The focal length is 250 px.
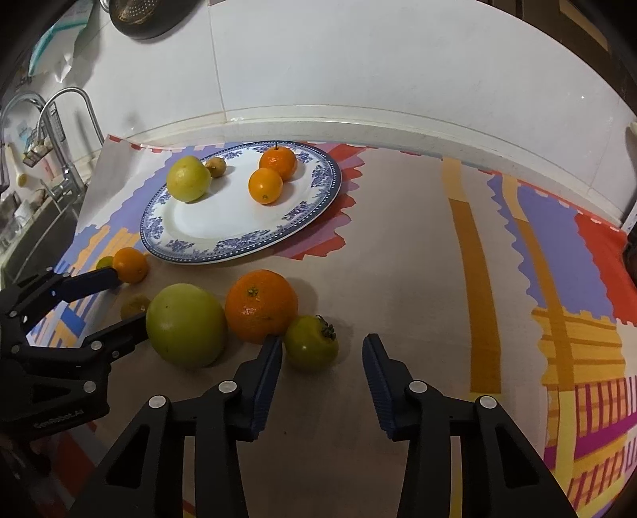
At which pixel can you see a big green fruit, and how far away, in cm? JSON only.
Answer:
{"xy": [186, 325], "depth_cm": 10.6}

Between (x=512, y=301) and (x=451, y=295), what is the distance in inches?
2.27

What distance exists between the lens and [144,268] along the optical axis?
17.0cm

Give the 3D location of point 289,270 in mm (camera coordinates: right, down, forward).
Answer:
(-23, -3, 174)

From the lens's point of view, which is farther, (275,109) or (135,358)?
(275,109)

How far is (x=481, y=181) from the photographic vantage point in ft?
0.80

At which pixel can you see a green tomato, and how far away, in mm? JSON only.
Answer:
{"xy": [311, 342], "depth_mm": 115}

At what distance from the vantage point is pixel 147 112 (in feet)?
0.95

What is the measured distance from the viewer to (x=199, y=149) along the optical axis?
0.32 metres

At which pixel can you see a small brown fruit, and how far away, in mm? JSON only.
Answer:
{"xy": [215, 166], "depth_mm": 249}

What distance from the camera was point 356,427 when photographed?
0.356 feet

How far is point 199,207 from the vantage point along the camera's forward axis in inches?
8.94

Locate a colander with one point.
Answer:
(143, 15)

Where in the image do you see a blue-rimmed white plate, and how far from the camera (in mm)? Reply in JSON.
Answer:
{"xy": [223, 222], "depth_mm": 208}

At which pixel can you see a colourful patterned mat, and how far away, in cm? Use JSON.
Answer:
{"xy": [438, 259], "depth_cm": 17.6}

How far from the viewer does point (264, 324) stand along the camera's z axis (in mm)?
120

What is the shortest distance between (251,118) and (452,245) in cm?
30.9

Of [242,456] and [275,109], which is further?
[275,109]

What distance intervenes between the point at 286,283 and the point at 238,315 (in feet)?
0.10

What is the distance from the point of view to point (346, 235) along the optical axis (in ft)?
0.64

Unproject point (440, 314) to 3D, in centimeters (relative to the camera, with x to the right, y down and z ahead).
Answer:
(7.8, 2.7, 14.7)

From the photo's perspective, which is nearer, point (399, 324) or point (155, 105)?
point (399, 324)

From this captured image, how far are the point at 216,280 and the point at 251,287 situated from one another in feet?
0.20
